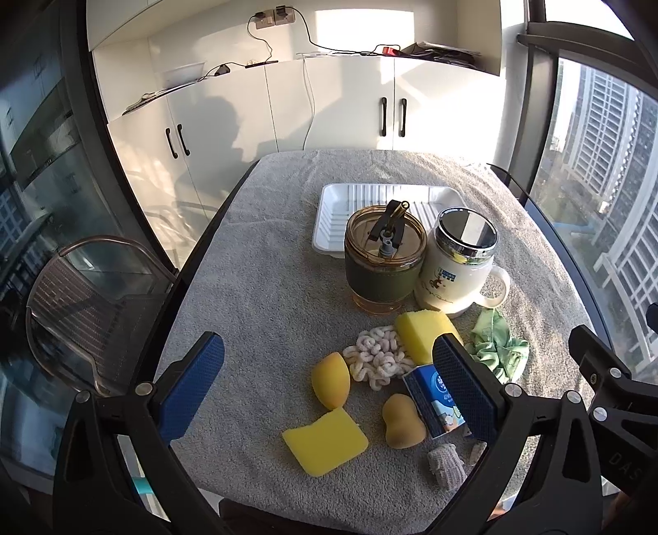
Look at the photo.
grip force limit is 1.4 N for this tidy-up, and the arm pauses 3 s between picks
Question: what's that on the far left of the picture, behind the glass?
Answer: it's a chair with a slatted back and a curved frame.

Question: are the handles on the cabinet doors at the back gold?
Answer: no, the cabinet door handles are black.

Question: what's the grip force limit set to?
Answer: 1.4 N

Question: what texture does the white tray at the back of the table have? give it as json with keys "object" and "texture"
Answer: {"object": "white tray", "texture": "ridged"}

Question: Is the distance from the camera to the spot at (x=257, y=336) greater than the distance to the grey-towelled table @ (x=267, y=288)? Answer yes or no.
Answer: no

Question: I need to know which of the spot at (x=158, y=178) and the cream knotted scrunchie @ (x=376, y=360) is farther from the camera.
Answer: The spot at (x=158, y=178), it's more distant.

